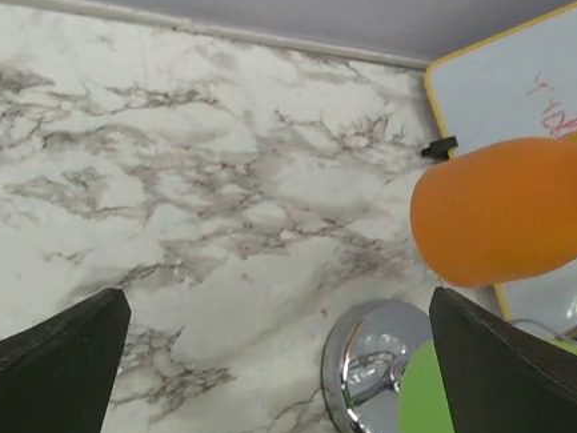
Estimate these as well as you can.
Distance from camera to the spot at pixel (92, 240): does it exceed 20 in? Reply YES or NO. NO
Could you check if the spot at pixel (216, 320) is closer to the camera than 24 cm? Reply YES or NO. NO
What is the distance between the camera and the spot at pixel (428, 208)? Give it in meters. roughly 0.283 m
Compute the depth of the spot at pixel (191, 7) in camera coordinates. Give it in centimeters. roughly 51.6 cm
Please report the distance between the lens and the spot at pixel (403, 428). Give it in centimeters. roughly 25.7 cm
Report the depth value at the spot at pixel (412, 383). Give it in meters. roughly 0.261 m
